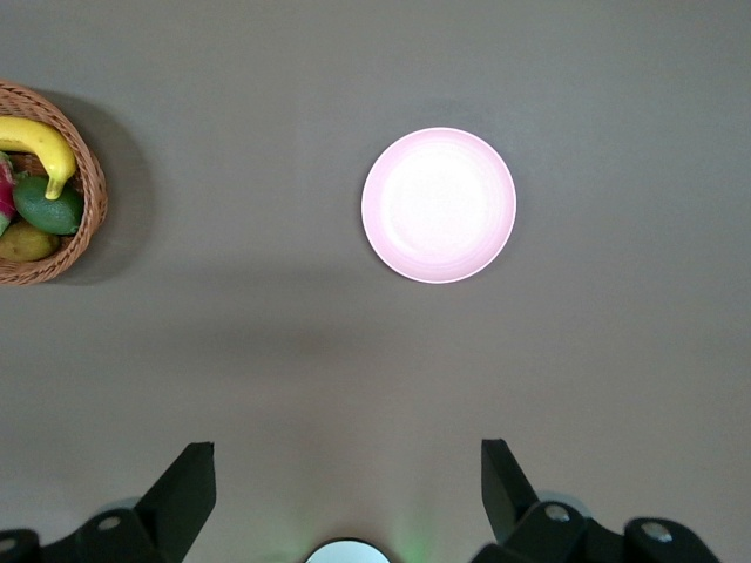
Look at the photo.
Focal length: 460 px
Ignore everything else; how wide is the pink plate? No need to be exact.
0.20 meters
